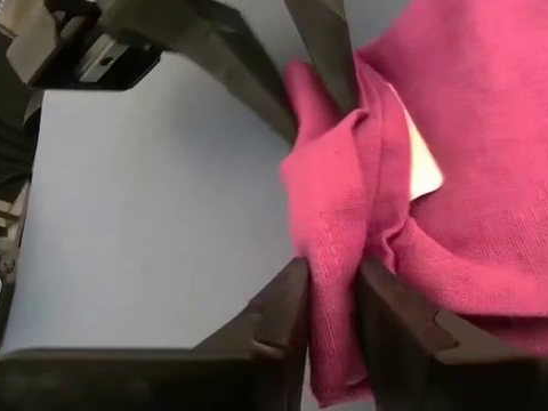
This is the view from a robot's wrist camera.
The spot at (386, 148) from the spot at (364, 83), distance? In meters, please. Answer: 0.026
Which is further off, the spot at (386, 148) or the spot at (224, 218)? Answer: spot at (224, 218)
Which has the larger distance to the camera, the spot at (348, 192) or the spot at (422, 54)? Answer: spot at (422, 54)
